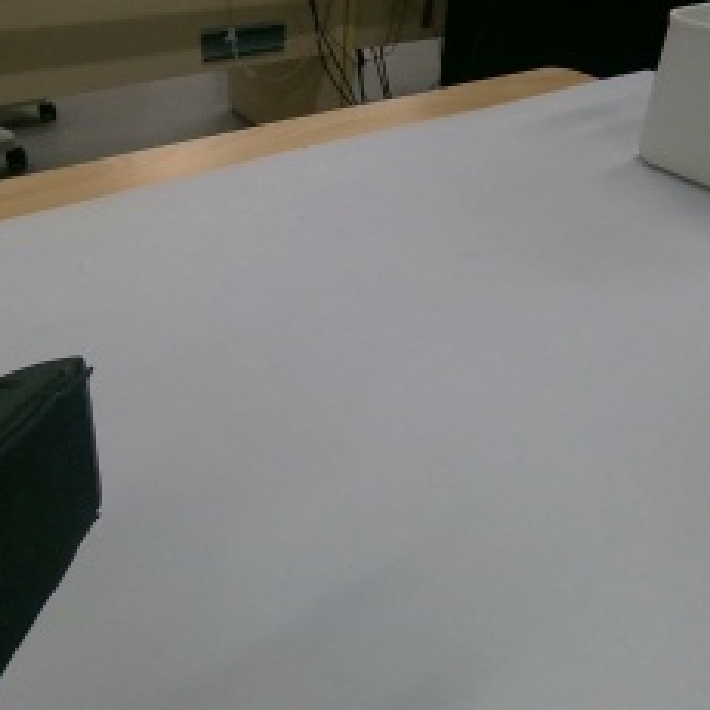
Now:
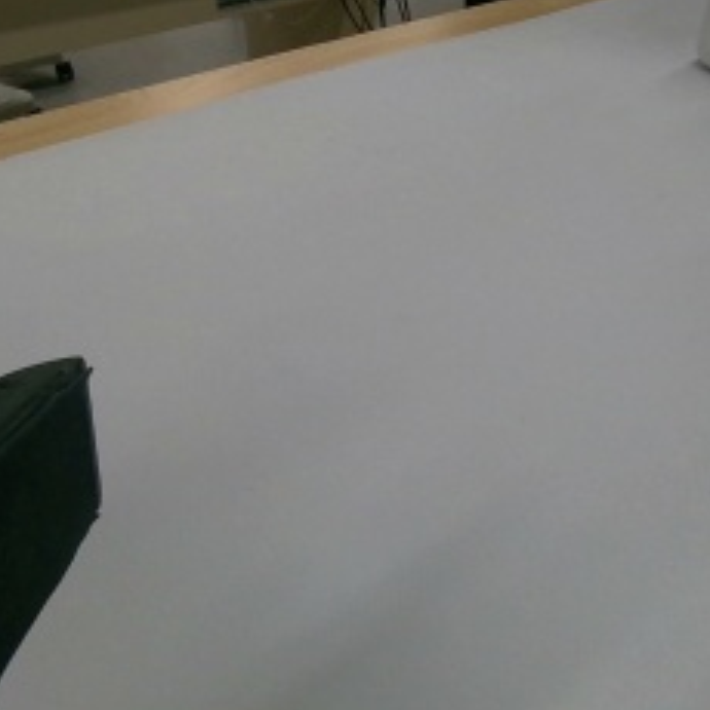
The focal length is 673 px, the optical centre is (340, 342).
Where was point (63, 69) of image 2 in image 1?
[46, 109]
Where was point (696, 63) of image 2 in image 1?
[638, 158]
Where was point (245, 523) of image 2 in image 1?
[206, 591]
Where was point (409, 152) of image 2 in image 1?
[374, 234]
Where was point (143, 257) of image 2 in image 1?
[121, 328]
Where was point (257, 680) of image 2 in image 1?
out of view
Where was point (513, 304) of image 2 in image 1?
[463, 386]
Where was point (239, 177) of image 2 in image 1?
[215, 252]
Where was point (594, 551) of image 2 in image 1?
[521, 625]
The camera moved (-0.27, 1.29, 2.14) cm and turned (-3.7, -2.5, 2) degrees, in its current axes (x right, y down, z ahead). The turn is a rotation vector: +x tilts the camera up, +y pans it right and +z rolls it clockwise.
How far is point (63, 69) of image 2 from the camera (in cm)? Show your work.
Match in image 1: (46, 109)
Lens distortion: small
Corrected for the turn = (46, 109) rotated by (3.7, 2.5, -2) degrees = (65, 74)
Disparity in y = 74 - 69 = 5 px, too small to triangulate
Estimated depth ≈ 200.0 cm
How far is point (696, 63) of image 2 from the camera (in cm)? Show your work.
Match in image 1: (638, 158)
Lens distortion: small
Corrected for the turn = (638, 158) rotated by (3.7, 2.5, -2) degrees = (673, 95)
Disparity in y = 95 - 63 = 32 px
Pixels from centre = 95 - 342 = -247 px
Depth = (focal length * move down - pixels from centre * move ahead) / disparity = (673 * 1.29 - (-247) * 2.14) / 32 = (868.17 - (-528.58)) / 32 = 1396.75 / 32 = 43.6 cm
